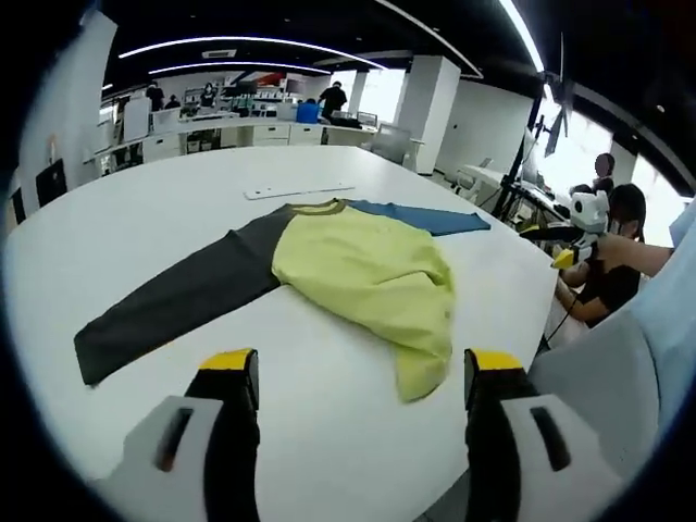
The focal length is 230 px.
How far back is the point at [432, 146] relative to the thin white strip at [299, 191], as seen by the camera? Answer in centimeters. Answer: 351.2
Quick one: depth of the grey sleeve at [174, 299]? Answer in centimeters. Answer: 20.5
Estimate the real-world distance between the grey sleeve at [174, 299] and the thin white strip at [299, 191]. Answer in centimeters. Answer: 38.5
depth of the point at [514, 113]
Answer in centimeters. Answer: 313.1
